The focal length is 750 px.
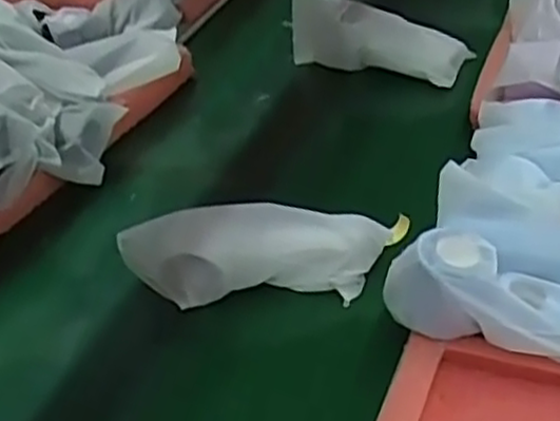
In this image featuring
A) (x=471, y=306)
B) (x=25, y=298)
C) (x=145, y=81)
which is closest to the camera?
(x=471, y=306)

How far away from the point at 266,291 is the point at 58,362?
286mm

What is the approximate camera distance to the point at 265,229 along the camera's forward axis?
577mm

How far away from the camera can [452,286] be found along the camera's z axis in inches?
18.13

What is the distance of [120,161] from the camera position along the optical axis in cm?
78.6

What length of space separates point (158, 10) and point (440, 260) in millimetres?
565

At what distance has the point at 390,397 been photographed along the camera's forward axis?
461mm

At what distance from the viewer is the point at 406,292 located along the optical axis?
1.602ft

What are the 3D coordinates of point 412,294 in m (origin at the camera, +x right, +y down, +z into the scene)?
(0.087, 0.055, 0.486)

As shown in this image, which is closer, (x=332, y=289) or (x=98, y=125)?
(x=332, y=289)

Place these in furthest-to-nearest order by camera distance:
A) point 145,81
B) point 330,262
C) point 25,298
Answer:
1. point 145,81
2. point 25,298
3. point 330,262

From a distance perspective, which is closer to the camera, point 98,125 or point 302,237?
point 302,237

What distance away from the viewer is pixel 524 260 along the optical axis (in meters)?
0.490

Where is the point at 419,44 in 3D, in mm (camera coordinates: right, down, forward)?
(147, -172, 797)

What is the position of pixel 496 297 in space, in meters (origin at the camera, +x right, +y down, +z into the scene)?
(0.134, 0.053, 0.455)

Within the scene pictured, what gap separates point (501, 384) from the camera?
0.474 m

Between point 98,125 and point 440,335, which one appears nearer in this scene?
point 440,335

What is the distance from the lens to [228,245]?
568 millimetres

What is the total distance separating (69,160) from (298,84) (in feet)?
0.956

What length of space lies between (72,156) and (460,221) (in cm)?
36.5

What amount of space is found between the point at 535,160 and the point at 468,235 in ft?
0.393

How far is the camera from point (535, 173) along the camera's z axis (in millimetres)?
549

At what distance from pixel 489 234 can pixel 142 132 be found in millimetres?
446
